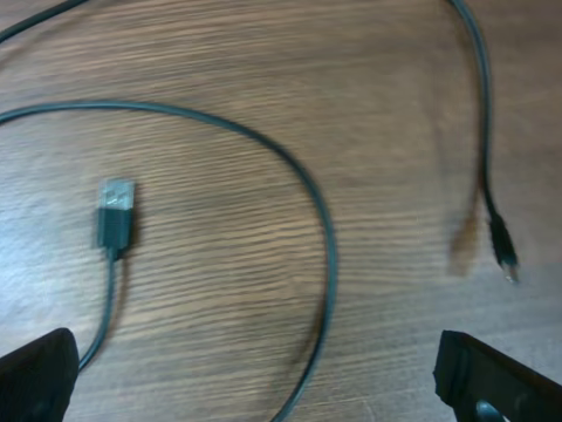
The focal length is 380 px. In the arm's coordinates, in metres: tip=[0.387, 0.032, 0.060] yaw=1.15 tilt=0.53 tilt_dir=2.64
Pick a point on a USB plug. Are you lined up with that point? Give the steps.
USB plug: pixel (117, 188)
Going straight down, the gripper lands at: (255, 306)
Offset right in the image ≈ -0.063 m
Offset up in the image ≈ 0.052 m
Image right, in the arm's axes = (cos(yaw), sin(yaw)) = (cos(1.15), sin(1.15)) = (0.408, 0.913)
Image up, in the arm's axes = (-sin(yaw), cos(yaw)) = (-0.913, 0.408)
Move = offset right × image right + offset up × image up = -0.063 × (0.408, 0.913) + 0.052 × (-0.913, 0.408) = (-0.073, -0.036) m
Goal = tip + move = (0.387, 0.032) + (-0.073, -0.036) = (0.314, -0.004) m
Distance to move = √((-0.073)² + (-0.036)²) = 0.081 m
Lined up (within 0.02 m)? 0.081 ≥ 0.02, so no
